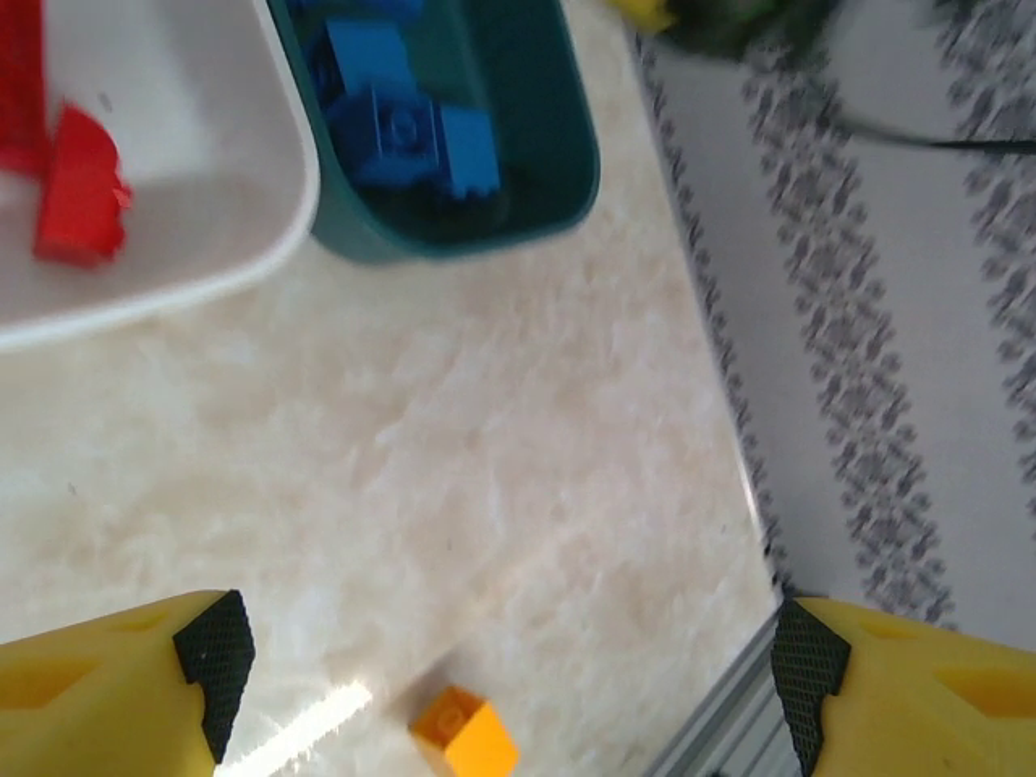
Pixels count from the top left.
Measure longest side of the red lego seen at (81, 233).
5.0 cm
What's the camera's distance to the taller blue brick seen at (353, 55)?
28.4 cm
